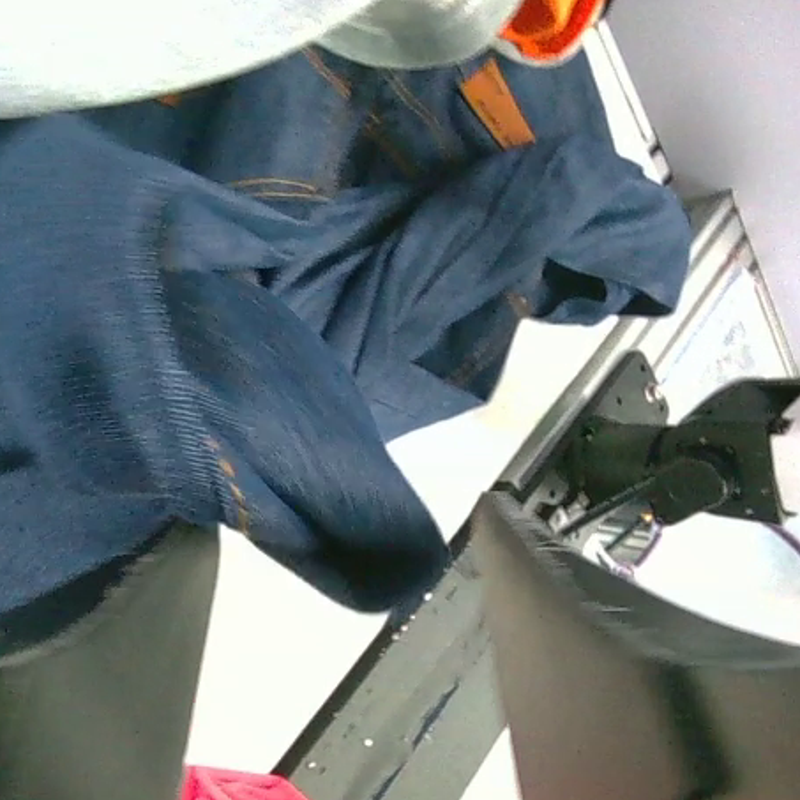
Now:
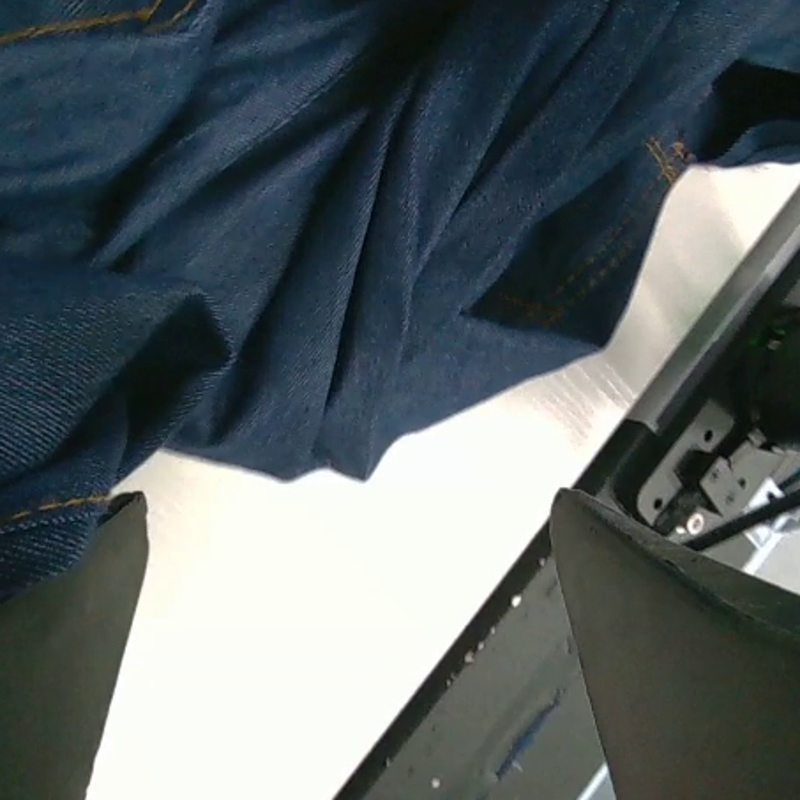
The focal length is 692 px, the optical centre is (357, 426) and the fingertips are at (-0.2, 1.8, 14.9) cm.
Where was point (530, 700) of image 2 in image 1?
[438, 682]
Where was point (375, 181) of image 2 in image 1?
[375, 281]
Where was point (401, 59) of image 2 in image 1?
[388, 227]
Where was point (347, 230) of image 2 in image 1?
[361, 302]
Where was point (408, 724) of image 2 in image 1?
[351, 686]
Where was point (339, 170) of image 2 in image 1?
[357, 274]
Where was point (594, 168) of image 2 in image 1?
[481, 297]
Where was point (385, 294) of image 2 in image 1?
[380, 336]
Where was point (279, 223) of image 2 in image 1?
[329, 296]
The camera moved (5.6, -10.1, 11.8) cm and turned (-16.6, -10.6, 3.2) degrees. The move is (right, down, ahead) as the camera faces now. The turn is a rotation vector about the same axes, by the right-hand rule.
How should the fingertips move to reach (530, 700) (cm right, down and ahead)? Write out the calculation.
Match in image 1: (438, 682)
Lens distortion: small
Corrected for the turn = (438, 682) rotated by (16.6, 10.6, -3.2) degrees = (572, 468)
Shift in y = 468 - 700 = -232 px
Pixels from centre = 468 - 426 = 42 px
Depth = (focal length × move down - pixels from centre × move ahead) / shift = (692 × (-10.1) - 42 × 11.8) / (-232) = (-6989.2 - 495.6) / (-232) = -7484.8 / (-232) = 32.3 cm
Right of the camera = (x - centre x) × depth / focal length = (530 - 357) × 32.3 / 692 = 8.1 cm
Down from the camera = (y - centre y) × depth / focal length = (700 - 426) × 32.3 / 692 = 12.8 cm
From the fingertips = (right, down, depth) - fingertips = (8.1, 12.8, 32.3) - (-0.2, 1.8, 14.9) = (8.3, 11.0, 17.4) cm
Would the fingertips close on that exact spot? no
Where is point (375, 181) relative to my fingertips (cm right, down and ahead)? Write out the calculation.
Match in image 1: (375, 281)
Lens distortion: small
Corrected for the turn = (375, 281) rotated by (16.6, 10.6, -3.2) degrees = (500, 40)
Shift in y = 40 - 181 = -141 px
Pixels from centre = 40 - 426 = -386 px
Depth = (focal length × move down - pixels from centre × move ahead) / shift = (692 × (-10.1) - (-386) × 11.8) / (-141) = (-6989.2 - (-4554.8)) / (-141) = -2434.4 / (-141) = 17.3 cm
Right of the camera = (x - centre x) × depth / focal length = (375 - 357) × 17.3 / 692 = 0.5 cm
Down from the camera = (y - centre y) × depth / focal length = (181 - 426) × 17.3 / 692 = -6.1 cm
From the fingertips = (right, down, depth) - fingertips = (0.5, -6.1, 17.3) - (-0.2, 1.8, 14.9) = (0.7, -7.9, 2.4) cm
Would the fingertips close on that exact spot? no
